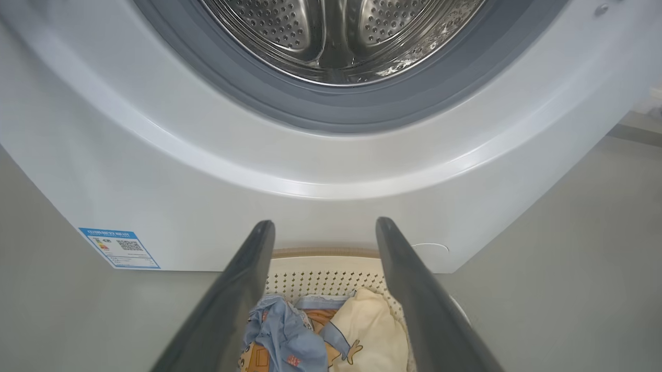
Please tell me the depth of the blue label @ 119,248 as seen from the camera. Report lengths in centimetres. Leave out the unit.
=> 32.6
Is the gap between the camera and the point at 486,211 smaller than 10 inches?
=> No.
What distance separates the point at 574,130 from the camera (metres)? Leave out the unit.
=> 0.243
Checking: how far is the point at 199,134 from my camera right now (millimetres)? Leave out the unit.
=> 230
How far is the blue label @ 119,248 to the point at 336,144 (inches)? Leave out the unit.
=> 12.3
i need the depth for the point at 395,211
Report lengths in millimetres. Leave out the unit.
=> 315
